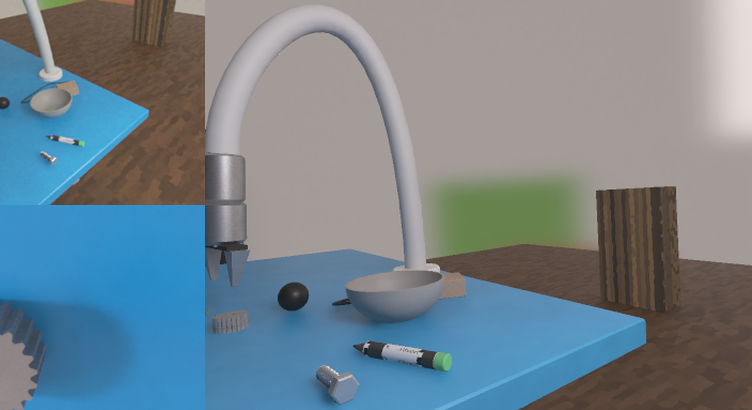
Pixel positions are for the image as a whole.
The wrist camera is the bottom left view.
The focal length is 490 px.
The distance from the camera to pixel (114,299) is 6.5 inches.
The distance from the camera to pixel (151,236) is 6.1 inches.
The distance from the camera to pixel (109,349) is 6.8 inches.
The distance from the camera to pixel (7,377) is 6.2 inches.
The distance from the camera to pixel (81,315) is 6.6 inches.
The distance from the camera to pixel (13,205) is 6.0 inches.
